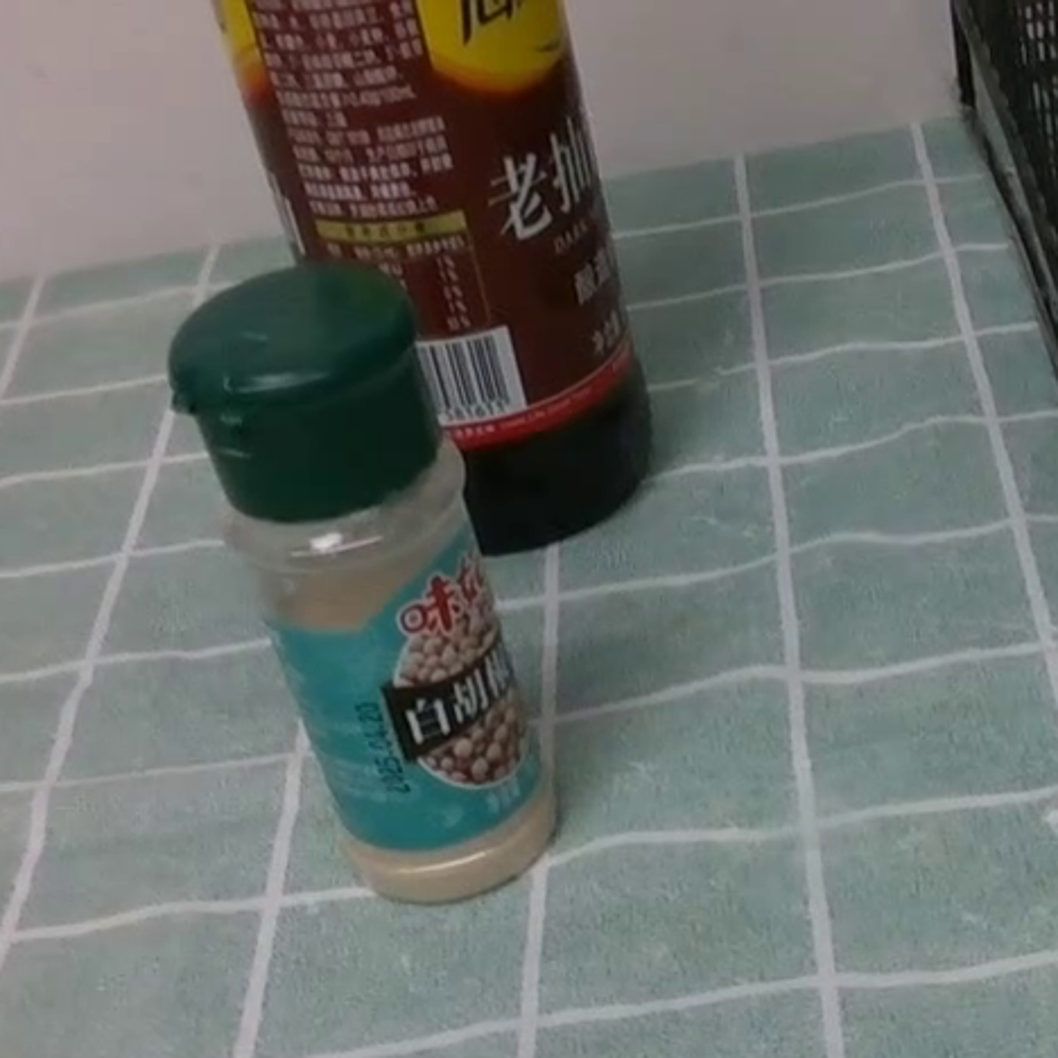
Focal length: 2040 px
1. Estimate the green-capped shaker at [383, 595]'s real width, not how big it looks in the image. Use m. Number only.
0.034
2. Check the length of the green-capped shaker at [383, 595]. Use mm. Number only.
106
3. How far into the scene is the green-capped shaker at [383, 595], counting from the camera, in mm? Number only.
310
